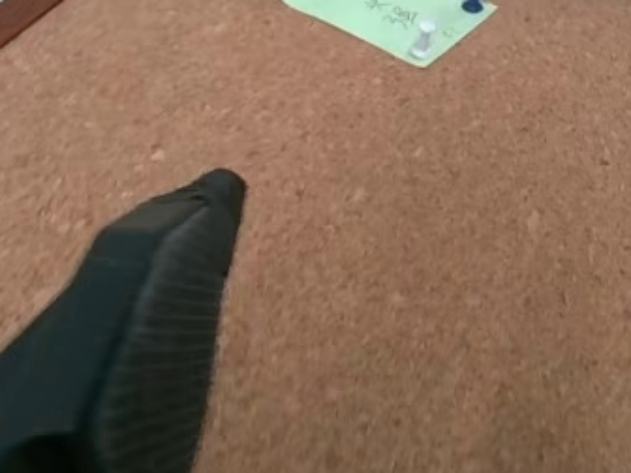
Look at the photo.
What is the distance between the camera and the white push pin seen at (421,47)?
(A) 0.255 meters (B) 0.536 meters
A
